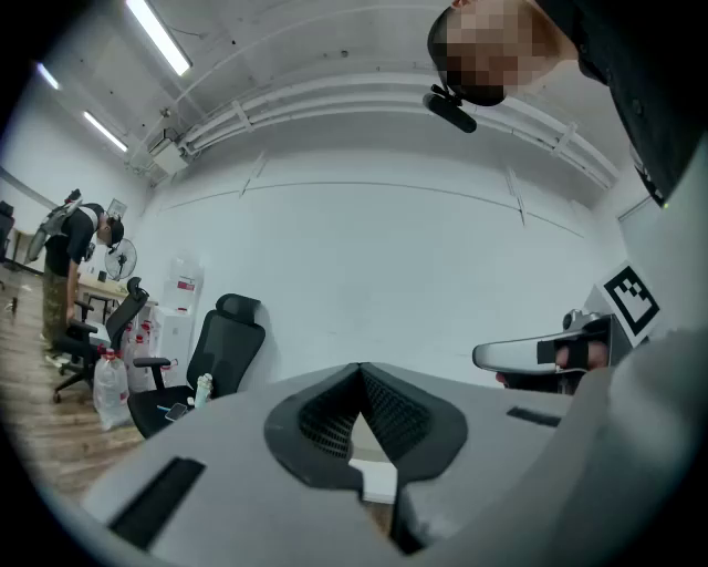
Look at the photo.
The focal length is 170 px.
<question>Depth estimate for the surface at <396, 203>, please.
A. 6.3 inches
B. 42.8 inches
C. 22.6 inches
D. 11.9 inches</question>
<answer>B.</answer>
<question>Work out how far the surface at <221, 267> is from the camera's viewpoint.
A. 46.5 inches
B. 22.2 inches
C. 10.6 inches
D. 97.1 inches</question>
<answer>A.</answer>
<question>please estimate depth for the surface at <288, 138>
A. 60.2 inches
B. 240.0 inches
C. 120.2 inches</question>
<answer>A.</answer>
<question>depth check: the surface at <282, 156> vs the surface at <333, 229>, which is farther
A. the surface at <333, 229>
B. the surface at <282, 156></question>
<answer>B.</answer>
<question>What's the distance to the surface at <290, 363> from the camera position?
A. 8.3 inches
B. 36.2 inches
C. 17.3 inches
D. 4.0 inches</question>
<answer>B.</answer>
